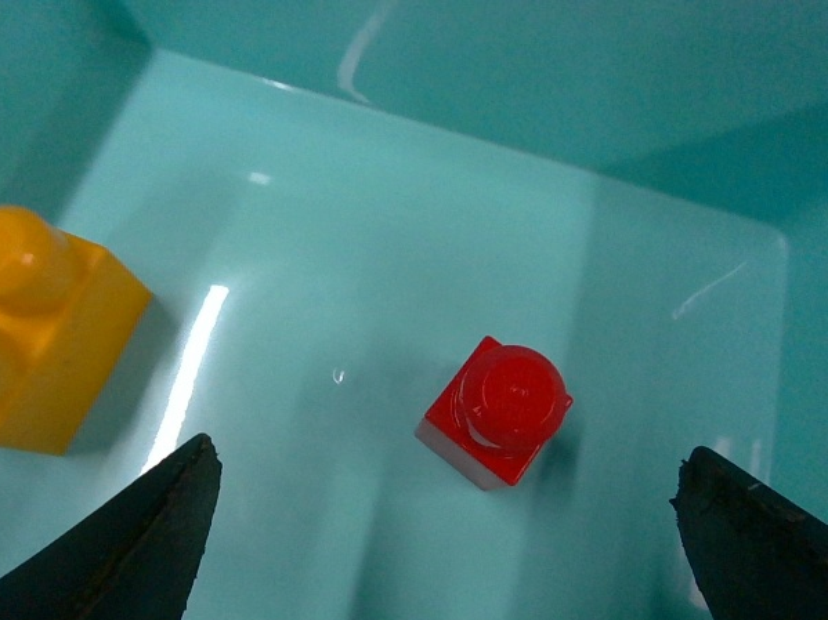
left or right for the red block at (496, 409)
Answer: right
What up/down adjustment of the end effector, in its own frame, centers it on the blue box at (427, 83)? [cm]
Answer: 5.2 up
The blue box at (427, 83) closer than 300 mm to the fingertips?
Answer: yes
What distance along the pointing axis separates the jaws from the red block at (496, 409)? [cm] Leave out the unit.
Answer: 2.7
